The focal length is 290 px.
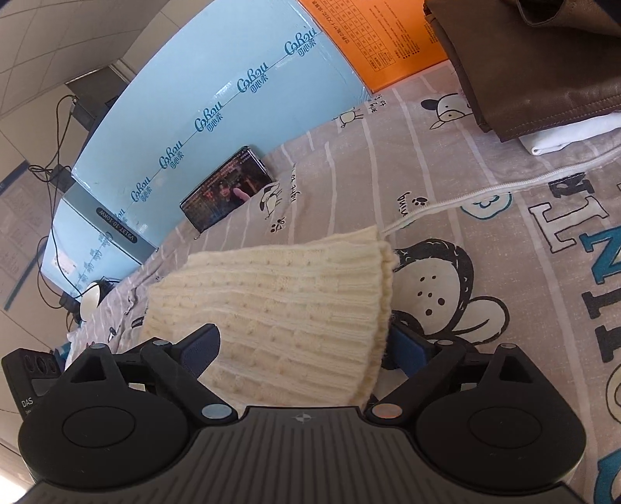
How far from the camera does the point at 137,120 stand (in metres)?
0.362

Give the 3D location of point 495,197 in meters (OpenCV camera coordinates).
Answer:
(0.121, -0.037, 0.148)

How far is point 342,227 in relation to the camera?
0.769 ft

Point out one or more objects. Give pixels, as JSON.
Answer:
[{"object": "sweater", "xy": [280, 302]}]

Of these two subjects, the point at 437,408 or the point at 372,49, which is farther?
the point at 372,49

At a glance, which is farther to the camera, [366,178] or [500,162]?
[366,178]

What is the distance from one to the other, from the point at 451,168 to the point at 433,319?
120mm

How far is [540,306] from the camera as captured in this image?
0.098 m

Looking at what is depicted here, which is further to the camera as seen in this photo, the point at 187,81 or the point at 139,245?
the point at 139,245

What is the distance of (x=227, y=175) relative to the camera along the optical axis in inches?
16.55

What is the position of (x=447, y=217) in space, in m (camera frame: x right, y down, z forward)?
(0.093, -0.026, 0.167)

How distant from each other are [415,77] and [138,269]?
62.1 cm

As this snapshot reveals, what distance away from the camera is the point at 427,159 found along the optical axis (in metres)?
0.214

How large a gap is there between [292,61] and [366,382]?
0.401m

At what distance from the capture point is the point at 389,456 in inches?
1.67

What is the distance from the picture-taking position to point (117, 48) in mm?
2541

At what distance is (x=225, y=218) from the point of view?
408mm

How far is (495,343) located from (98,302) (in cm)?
77.6
